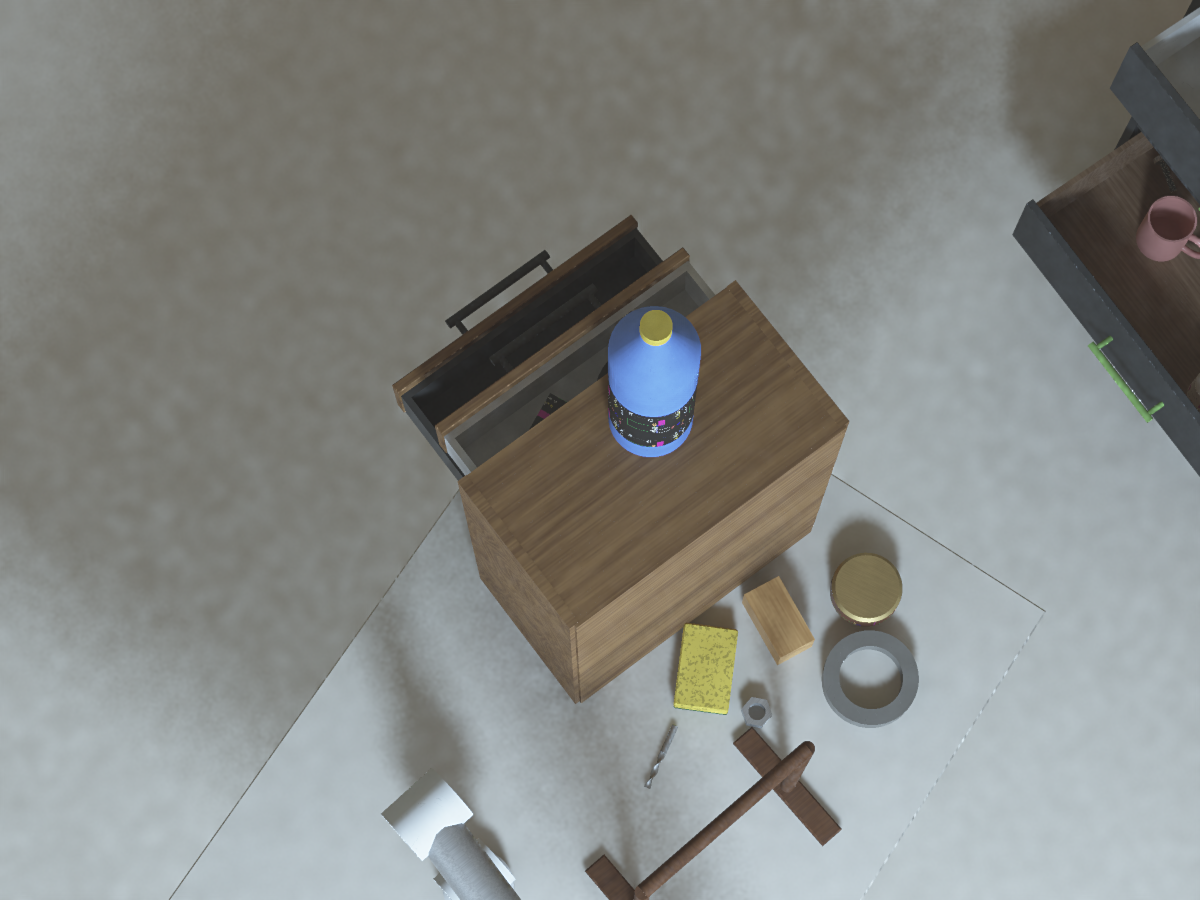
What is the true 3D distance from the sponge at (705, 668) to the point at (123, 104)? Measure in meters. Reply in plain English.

Somewhere around 1.56 meters.

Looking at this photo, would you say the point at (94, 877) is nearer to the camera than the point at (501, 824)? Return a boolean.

false

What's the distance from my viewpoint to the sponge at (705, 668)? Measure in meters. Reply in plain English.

Depth: 3.04 meters.

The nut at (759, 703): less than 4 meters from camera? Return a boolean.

true

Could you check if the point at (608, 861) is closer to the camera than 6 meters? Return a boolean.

true

